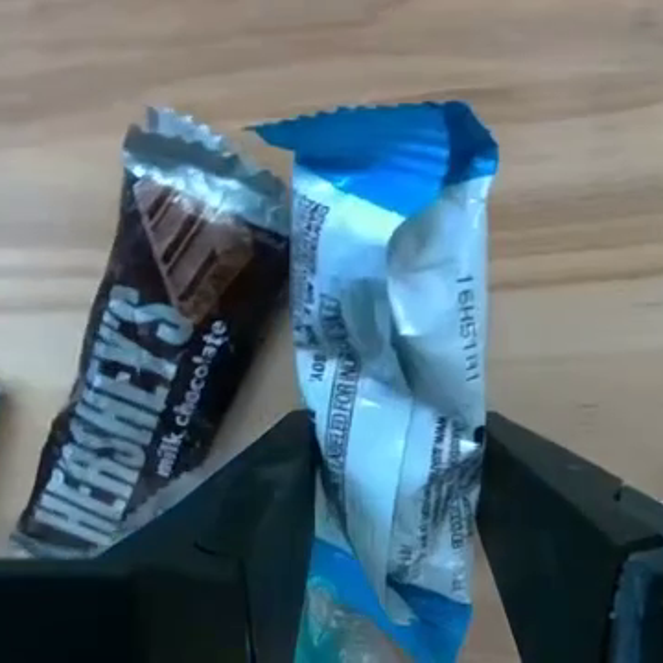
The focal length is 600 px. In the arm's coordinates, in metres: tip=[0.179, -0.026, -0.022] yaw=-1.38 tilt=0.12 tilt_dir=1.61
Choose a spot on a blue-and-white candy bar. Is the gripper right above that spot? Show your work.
Blue-and-white candy bar: pixel (389, 314)
Spot straight below the gripper: (404, 433)
Gap right in the image ≈ -0.003 m
Gap up in the image ≈ 0.028 m
Image right, in the arm's axes = (cos(yaw), sin(yaw)) = (cos(-1.38), sin(-1.38)) = (0.190, -0.982)
Image up, in the arm's axes = (-sin(yaw), cos(yaw)) = (0.982, 0.190)
Move = gap right × image right + gap up × image up = -0.003 × (0.190, -0.982) + 0.028 × (0.982, 0.190) = (0.027, 0.008) m
Goal = tip + move = (0.179, -0.026) + (0.027, 0.008) = (0.206, -0.018) m
Distance to move = √(0.027² + 0.008²) = 0.028 m
Lined up (within 0.02 m)? 0.028 ≥ 0.02, so no
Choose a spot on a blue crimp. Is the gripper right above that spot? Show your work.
Blue crimp: pixel (380, 137)
Spot straight below the gripper: (404, 433)
Gap right in the image ≈ -0.004 m
Gap up in the image ≈ 0.052 m
Image right, in the arm's axes = (cos(yaw), sin(yaw)) = (cos(-1.38), sin(-1.38)) = (0.190, -0.982)
Image up, in the arm's axes = (-sin(yaw), cos(yaw)) = (0.982, 0.190)
Move = gap right × image right + gap up × image up = -0.004 × (0.190, -0.982) + 0.052 × (0.982, 0.190) = (0.050, 0.014) m
Goal = tip + move = (0.179, -0.026) + (0.050, 0.014) = (0.229, -0.012) m
Distance to move = √(0.050² + 0.014²) = 0.052 m
Lined up (within 0.02 m)? 0.052 ≥ 0.02, so no
